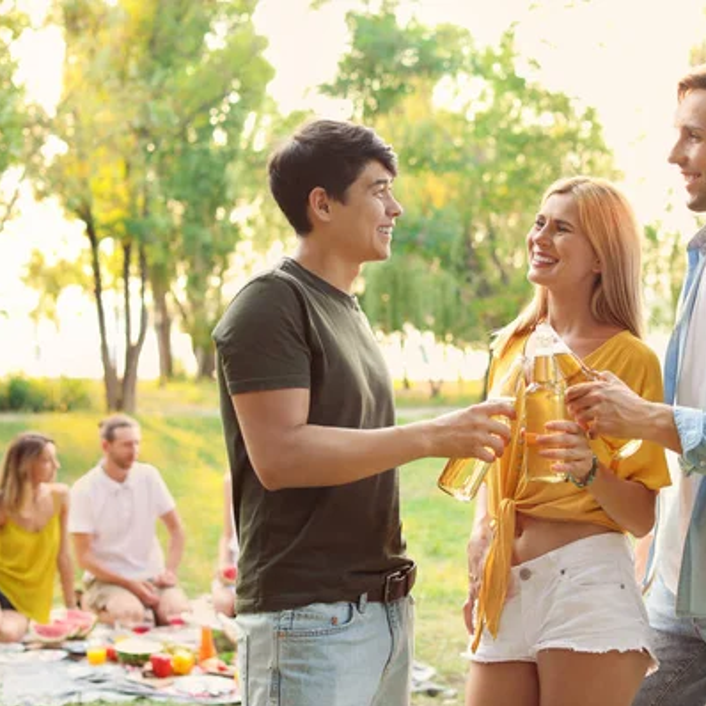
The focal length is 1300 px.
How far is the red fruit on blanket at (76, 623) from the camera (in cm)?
541.4
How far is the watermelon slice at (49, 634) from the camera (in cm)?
530.5
